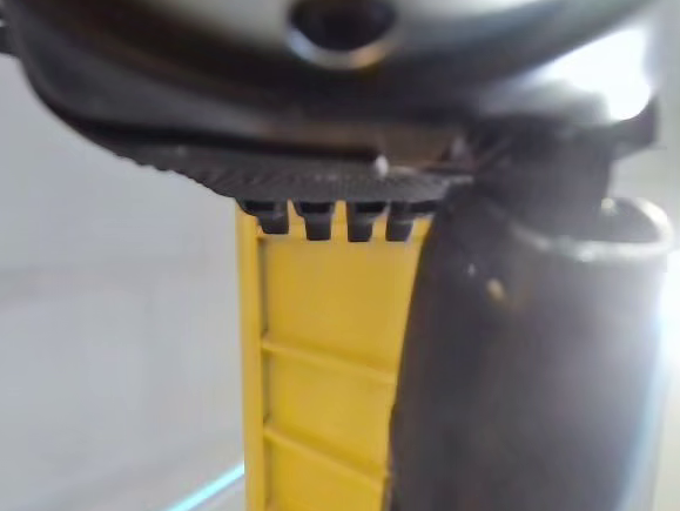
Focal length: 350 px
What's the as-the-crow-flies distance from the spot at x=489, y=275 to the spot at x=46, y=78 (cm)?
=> Approximately 6.8 centimetres
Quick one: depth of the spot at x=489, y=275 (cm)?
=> Approximately 5.0 centimetres
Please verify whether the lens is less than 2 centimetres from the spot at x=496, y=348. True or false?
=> False
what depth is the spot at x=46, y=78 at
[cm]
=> Approximately 5.0 centimetres
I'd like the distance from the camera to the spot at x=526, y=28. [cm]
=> Approximately 4.5 centimetres
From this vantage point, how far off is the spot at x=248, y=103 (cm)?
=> Approximately 5.2 centimetres
